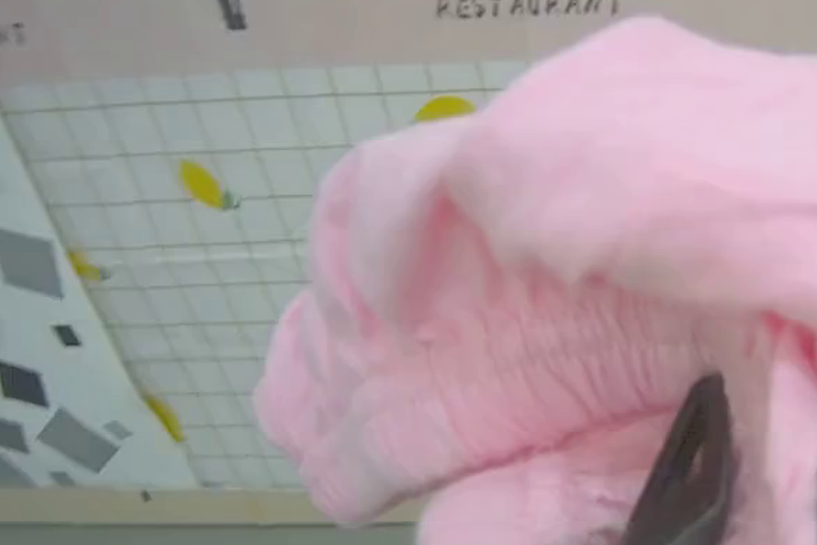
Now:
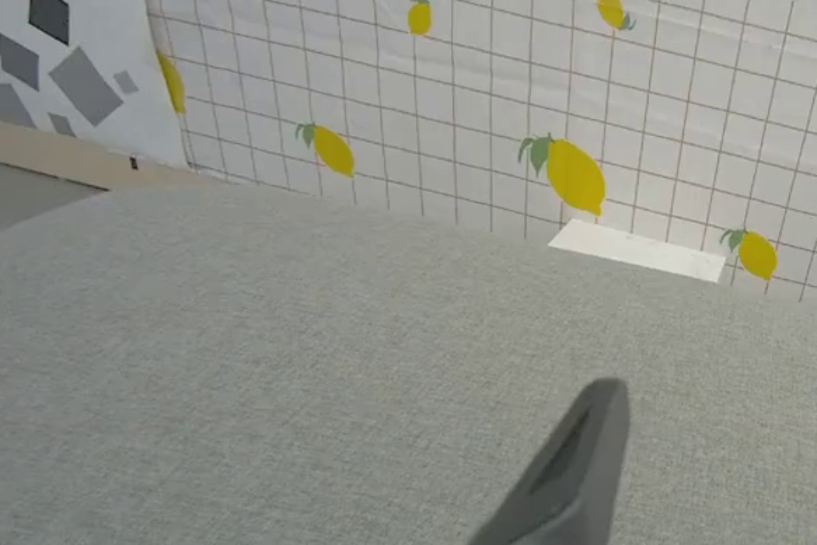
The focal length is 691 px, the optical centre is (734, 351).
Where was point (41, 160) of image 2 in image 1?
[50, 512]
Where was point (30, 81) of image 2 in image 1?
[19, 448]
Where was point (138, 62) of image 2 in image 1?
[125, 409]
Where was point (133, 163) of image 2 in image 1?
[145, 496]
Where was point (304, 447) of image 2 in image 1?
out of view
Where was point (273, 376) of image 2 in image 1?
out of view
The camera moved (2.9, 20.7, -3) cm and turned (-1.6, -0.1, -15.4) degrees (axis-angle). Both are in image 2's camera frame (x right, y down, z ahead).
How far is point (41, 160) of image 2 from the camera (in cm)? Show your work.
Match in image 1: (50, 512)
Lens distortion: too large to triangulate
Estimated depth ≈ 90.7 cm
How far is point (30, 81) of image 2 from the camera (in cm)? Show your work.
Match in image 1: (19, 448)
Lens distortion: too large to triangulate
Estimated depth ≈ 84.4 cm
